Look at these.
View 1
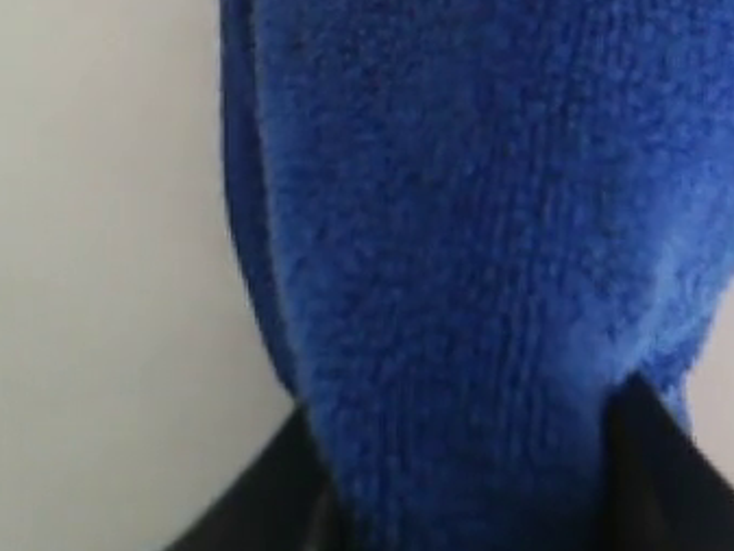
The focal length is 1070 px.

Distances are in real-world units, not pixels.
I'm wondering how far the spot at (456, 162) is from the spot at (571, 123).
Roughly 1.0cm.

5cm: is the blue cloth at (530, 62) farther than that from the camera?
Yep

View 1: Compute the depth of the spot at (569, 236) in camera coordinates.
The camera is 8.8cm from the spot at (569, 236).

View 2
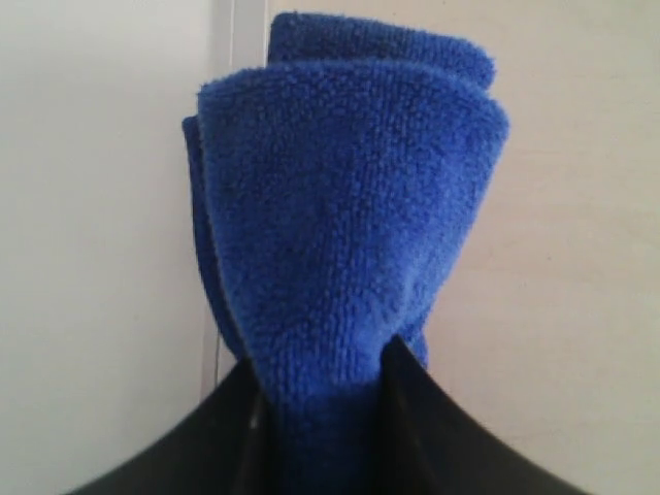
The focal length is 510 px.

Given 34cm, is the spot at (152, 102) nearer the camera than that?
Yep

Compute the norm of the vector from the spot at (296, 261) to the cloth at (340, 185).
I'd say 1.6cm.

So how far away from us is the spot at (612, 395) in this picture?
The camera is 14.4cm from the spot at (612, 395).

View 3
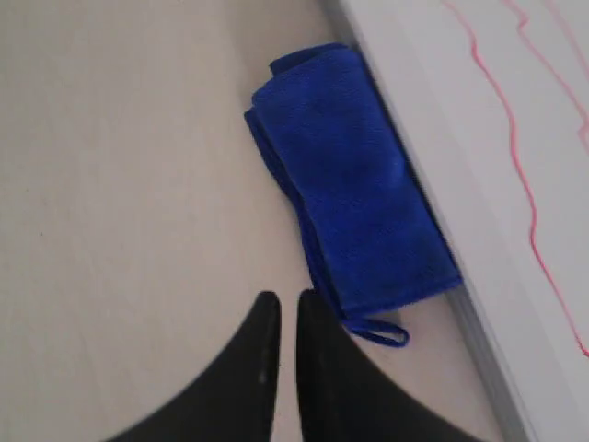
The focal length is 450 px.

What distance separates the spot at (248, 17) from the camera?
The depth is 30.6cm.

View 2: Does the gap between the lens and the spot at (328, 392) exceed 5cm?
Yep

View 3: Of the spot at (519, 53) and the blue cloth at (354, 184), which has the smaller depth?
It looks like the blue cloth at (354, 184) is nearer.

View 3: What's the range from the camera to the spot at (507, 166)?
It's roughly 27.4cm from the lens.

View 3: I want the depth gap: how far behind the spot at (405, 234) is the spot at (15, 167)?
by 6.4cm

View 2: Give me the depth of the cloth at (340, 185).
The camera is 9.4cm from the cloth at (340, 185).

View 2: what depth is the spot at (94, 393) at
About 13.8cm from the camera.

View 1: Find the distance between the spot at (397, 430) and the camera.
Somewhere near 9.0cm.

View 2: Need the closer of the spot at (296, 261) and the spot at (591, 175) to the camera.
The spot at (296, 261) is closest.

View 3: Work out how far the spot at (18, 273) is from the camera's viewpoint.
That's 28.0cm.

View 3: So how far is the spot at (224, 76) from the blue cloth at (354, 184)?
Around 12.3cm, point to point.

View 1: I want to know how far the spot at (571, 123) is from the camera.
Approximately 8.7cm.

